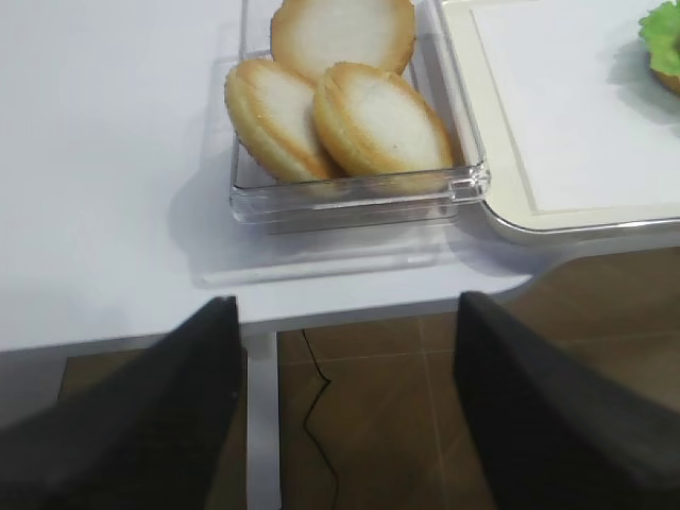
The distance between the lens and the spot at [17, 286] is 29.6 cm.
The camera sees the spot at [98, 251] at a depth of 30.8 cm.
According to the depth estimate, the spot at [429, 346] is 106.6 cm from the camera.
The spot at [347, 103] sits 28.9 cm from the camera.
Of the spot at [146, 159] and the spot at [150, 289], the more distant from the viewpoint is the spot at [146, 159].
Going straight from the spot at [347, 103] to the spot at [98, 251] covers 16.9 cm.
